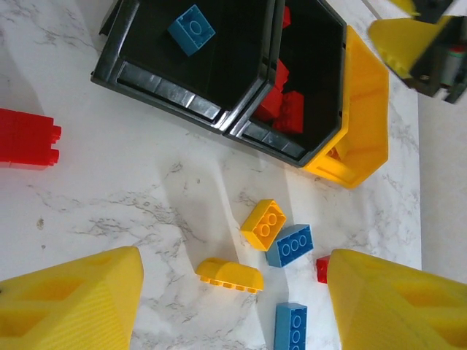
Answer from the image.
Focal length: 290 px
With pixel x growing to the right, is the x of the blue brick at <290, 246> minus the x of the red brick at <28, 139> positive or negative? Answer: Positive.
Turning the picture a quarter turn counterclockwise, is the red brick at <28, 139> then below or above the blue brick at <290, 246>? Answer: Below.
